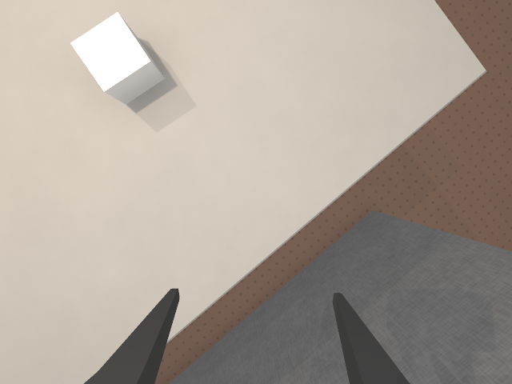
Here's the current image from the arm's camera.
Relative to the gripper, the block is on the left.
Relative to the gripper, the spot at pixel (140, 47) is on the left.
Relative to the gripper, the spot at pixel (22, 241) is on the left.
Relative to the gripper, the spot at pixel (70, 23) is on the left.
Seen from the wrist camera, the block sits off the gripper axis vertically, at 0.08 m up.
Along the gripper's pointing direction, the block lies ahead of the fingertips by 0.14 m.
